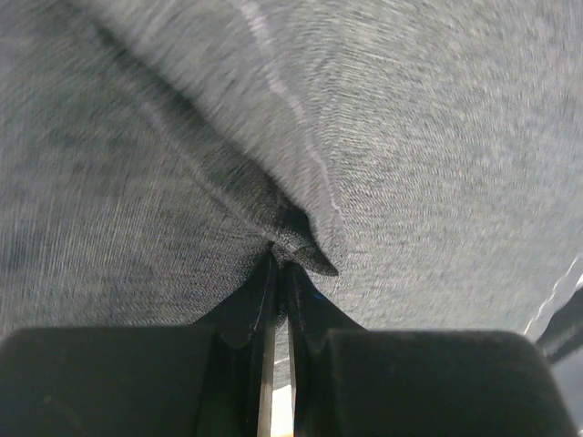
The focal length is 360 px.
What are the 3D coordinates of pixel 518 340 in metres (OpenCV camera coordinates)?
(0.022, 0.011, 0.033)

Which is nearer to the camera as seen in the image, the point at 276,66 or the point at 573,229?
the point at 276,66

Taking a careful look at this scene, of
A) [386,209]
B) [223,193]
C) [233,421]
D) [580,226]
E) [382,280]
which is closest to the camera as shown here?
[233,421]

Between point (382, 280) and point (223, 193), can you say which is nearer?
point (223, 193)

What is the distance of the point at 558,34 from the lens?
0.430 ft

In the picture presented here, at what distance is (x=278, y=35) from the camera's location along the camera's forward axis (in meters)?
0.10

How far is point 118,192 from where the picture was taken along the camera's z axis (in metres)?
0.12

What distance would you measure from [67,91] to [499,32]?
0.464 feet

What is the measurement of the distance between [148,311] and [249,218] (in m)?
0.06

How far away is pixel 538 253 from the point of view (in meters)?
0.21

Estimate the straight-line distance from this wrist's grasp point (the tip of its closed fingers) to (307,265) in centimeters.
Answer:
1.2

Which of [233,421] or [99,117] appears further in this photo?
[99,117]

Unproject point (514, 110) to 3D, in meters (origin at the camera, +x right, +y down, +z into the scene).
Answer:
(0.095, -0.046, 0.147)

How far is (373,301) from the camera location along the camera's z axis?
0.597ft

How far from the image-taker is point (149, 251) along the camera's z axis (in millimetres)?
130

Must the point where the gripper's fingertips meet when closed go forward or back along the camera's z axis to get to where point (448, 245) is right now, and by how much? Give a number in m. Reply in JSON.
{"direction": "forward", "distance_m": 0.032}

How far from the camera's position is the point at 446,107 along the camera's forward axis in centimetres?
13.5

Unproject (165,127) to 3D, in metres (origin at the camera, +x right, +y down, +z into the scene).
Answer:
(-0.036, -0.029, 0.109)

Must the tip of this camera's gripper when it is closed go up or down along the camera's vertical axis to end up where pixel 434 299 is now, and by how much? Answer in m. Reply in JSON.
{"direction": "down", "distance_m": 0.025}

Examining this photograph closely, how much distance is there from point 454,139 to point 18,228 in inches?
6.27

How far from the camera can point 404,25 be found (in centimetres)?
11.2

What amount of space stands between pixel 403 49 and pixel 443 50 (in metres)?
0.02

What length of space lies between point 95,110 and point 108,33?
2.2 cm

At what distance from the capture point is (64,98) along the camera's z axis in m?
0.10

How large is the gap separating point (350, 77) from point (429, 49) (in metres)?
0.03

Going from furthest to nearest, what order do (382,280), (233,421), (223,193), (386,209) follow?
(382,280)
(386,209)
(223,193)
(233,421)

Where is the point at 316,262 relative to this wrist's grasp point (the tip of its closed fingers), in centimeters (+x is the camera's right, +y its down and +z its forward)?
(1.5, 0.0, 0.6)
